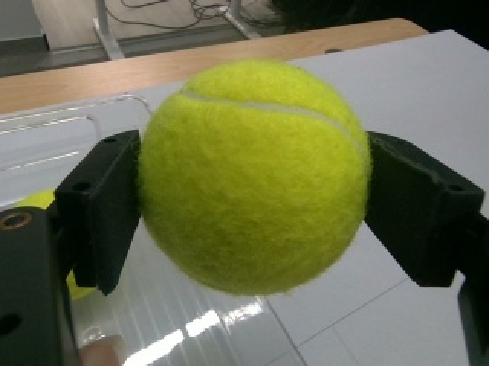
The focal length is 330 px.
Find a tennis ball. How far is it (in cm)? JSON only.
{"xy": [254, 166], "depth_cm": 8.1}
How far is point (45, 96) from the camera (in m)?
0.376
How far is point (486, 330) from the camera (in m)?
0.067
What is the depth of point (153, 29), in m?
1.876
